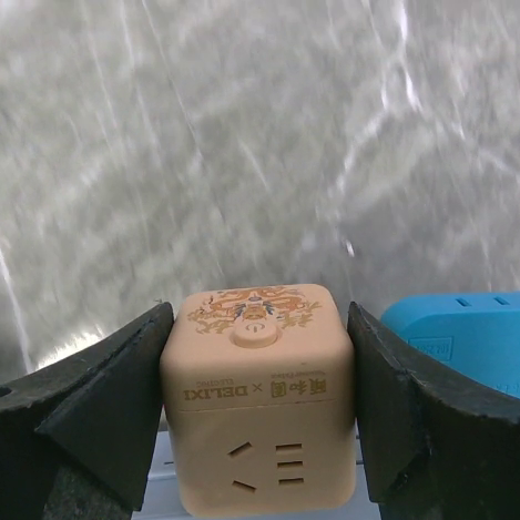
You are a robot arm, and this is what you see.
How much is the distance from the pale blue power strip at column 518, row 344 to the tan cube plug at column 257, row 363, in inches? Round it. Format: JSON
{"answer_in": 4}
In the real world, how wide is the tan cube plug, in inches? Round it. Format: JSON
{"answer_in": 2}
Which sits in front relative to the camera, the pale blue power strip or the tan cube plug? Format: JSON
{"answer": "tan cube plug"}
